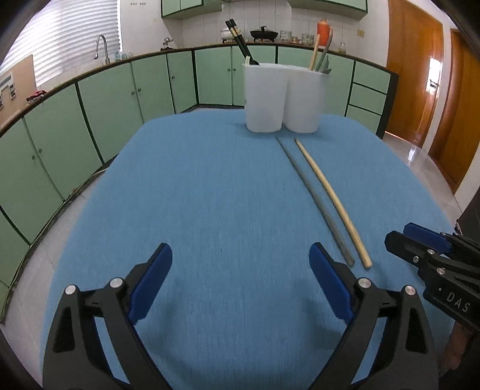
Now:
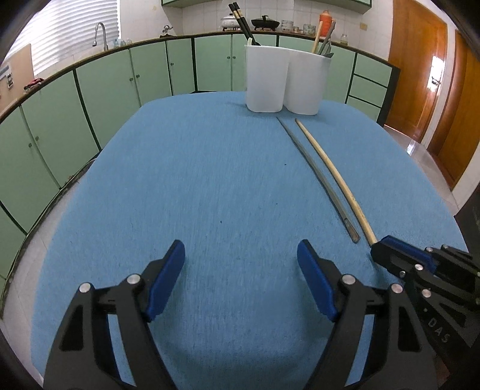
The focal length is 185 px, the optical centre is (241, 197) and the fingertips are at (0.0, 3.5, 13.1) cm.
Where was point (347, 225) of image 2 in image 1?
[343, 250]
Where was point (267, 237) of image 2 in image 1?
[266, 263]
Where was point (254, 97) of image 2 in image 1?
[253, 117]
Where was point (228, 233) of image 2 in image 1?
[228, 260]
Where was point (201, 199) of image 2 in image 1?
[202, 224]
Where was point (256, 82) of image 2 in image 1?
[255, 102]
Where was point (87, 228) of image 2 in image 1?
[93, 249]
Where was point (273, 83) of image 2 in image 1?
[272, 103]
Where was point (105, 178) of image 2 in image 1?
[110, 201]
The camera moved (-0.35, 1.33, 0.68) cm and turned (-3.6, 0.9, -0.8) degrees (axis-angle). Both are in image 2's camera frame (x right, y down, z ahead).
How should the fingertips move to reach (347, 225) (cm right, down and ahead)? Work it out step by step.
Same point in image 1: (343, 250)
Lens distortion: too large to triangulate
Depth ≈ 14.3 cm
Right of the camera ≈ 9.5 cm
Down from the camera ≈ 2.5 cm
Offset = (right, down, depth) − fingertips = (9.5, 2.5, 14.3) − (0.0, 3.5, 13.1) = (9.5, -1.0, 1.2) cm
Is that point where the fingertips would close? no
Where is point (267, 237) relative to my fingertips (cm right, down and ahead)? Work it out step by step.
Same point in image 1: (266, 263)
Lens distortion: too large to triangulate
Depth ≈ 14.0 cm
Right of the camera ≈ 2.1 cm
Down from the camera ≈ 3.1 cm
Offset = (right, down, depth) − fingertips = (2.1, 3.1, 14.0) − (0.0, 3.5, 13.1) = (2.1, -0.4, 0.9) cm
Is that point where the fingertips would close? maybe
